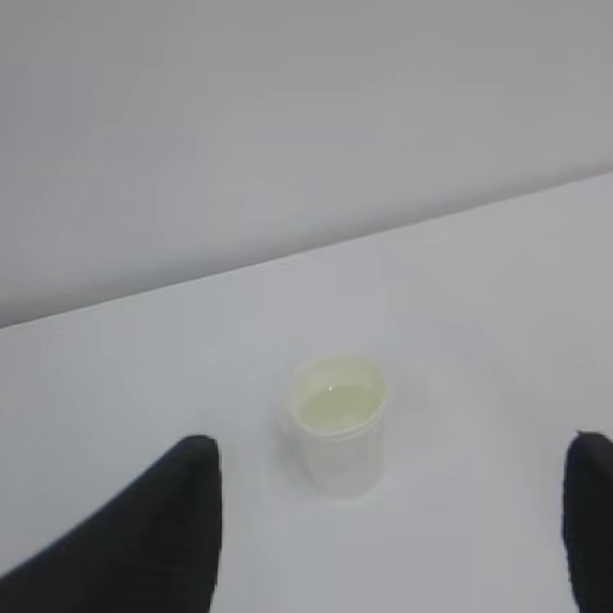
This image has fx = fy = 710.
### More than 6 in wide: is that true of the cup at x=339, y=392?
no

### How long would the cup at x=339, y=392 be if I held it up to a ruler (inches)? Use a full sentence.
In the real world, the longest dimension of the cup at x=339, y=392 is about 3.9 in.

